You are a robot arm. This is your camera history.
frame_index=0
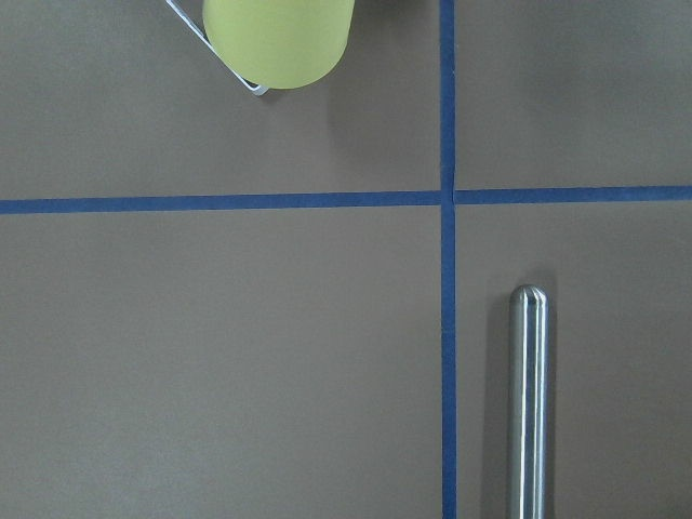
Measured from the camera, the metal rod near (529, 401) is 0.34 meters away.
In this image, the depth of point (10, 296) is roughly 0.36 meters.
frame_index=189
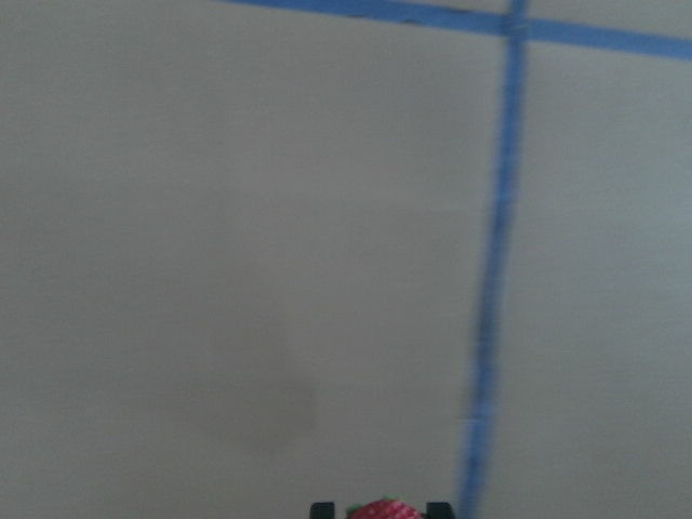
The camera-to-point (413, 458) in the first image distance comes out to 0.36 meters.
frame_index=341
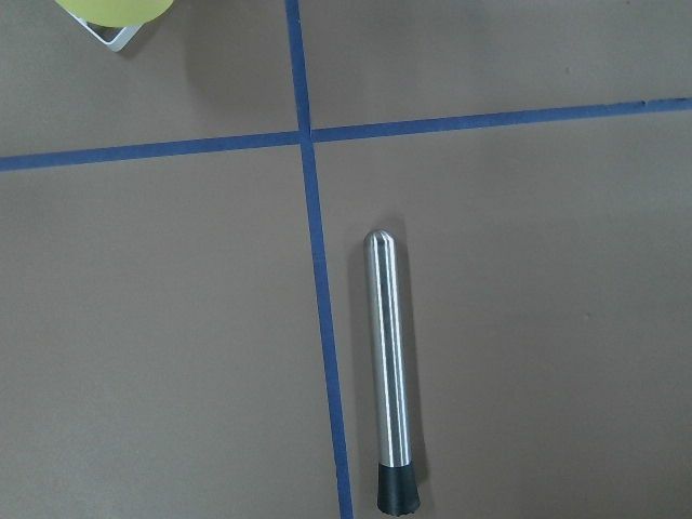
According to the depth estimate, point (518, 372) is 0.39 meters from the camera.
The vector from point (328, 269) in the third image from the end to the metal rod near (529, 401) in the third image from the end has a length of 0.16 meters.
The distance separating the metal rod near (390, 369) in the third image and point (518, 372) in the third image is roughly 0.10 meters.
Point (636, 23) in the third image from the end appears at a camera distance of 0.33 meters.
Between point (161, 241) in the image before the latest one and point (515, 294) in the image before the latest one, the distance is 0.14 meters.
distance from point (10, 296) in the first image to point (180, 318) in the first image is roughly 0.12 meters
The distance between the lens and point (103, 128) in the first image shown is 0.35 meters.
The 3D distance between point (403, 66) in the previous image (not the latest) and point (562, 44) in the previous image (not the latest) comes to 0.07 meters.
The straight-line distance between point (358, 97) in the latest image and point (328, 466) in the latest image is 0.28 meters.
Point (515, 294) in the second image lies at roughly 0.21 meters from the camera.
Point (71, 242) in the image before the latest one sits 0.19 meters from the camera.
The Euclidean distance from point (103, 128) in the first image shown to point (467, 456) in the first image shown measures 0.34 meters.
